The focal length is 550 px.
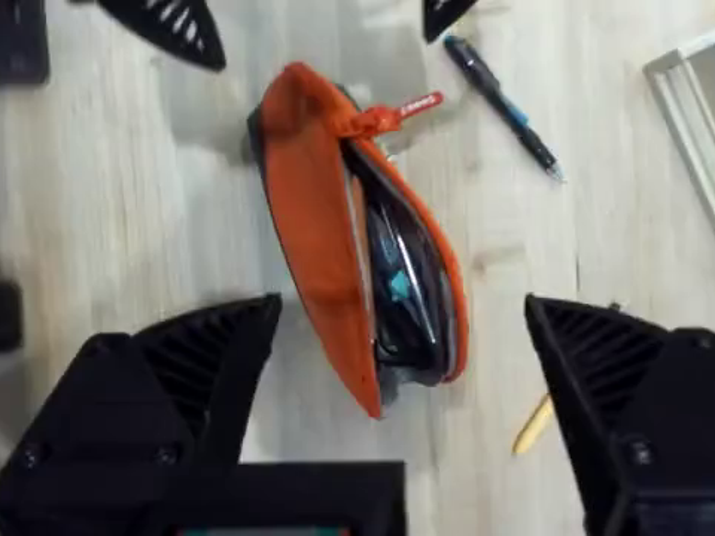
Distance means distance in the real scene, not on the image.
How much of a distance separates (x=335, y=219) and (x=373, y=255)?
0.071m

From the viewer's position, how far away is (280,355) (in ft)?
1.340

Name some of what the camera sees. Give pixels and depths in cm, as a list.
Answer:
- yellow pen [534,425]: 42.8 cm

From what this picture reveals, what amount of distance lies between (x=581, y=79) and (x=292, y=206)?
264 mm

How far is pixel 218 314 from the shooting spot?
0.554ft

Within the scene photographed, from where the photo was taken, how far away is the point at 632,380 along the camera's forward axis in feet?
0.450

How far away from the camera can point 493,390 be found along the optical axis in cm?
42.9

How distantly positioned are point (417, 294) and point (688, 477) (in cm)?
28.0

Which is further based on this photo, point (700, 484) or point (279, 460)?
point (279, 460)

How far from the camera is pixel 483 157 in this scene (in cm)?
42.2

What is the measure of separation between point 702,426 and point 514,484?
0.348 metres

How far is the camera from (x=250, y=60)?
39.8 cm

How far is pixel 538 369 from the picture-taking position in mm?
432

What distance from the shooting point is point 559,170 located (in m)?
0.429

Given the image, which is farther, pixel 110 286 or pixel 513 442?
pixel 513 442

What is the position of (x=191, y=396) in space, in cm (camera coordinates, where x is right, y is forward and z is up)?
(-4.2, 14.3, -3.3)

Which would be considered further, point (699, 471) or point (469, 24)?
point (469, 24)

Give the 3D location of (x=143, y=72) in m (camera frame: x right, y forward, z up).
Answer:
(-0.148, 0.389, 0.137)
